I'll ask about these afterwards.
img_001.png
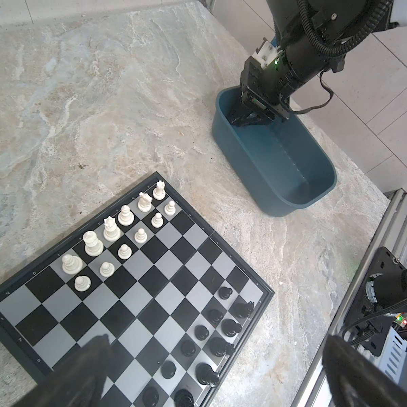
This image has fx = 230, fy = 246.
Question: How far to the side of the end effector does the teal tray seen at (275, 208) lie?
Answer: Right 10.5 cm.

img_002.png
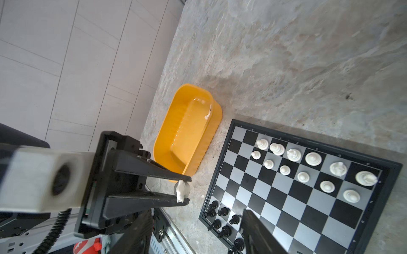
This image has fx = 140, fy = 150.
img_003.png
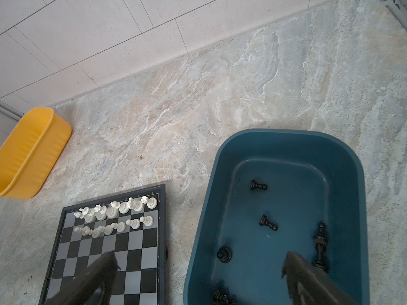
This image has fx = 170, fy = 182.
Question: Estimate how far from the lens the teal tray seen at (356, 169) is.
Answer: 18.4 cm.

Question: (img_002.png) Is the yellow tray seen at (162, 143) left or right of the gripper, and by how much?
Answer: Left 10.7 cm.

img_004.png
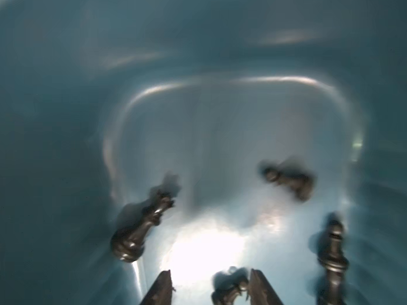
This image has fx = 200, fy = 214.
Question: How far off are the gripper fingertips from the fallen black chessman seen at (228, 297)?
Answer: 4.4 cm.

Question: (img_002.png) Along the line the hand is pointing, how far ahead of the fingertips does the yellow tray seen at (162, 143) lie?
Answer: 35.7 cm.

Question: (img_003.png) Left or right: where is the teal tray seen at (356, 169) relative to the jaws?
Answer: Right.

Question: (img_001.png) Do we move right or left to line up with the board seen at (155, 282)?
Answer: Left.

